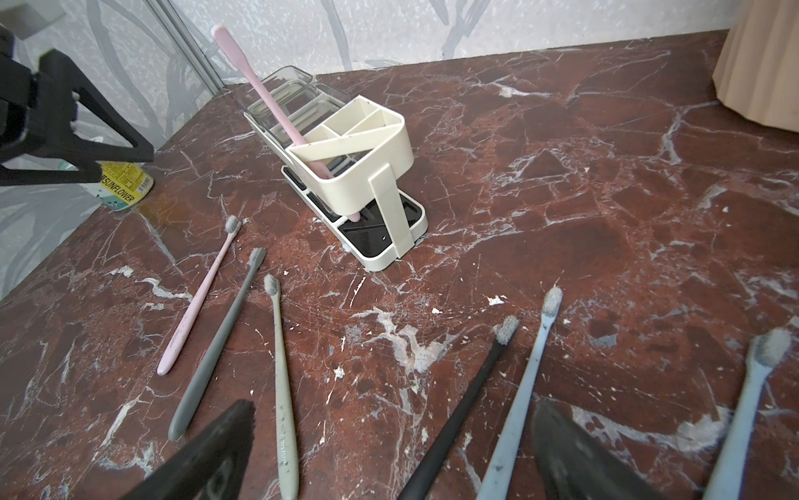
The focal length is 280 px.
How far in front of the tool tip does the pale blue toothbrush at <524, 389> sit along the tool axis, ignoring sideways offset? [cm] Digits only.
7.1
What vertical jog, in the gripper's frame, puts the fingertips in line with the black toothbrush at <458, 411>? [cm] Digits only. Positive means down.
9.4
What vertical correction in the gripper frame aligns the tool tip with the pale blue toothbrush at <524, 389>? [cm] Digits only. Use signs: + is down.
7.7
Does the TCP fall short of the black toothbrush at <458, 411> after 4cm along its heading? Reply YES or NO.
YES
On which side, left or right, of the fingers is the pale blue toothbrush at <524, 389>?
right
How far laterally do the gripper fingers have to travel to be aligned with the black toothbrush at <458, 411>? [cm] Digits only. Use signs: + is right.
4.7
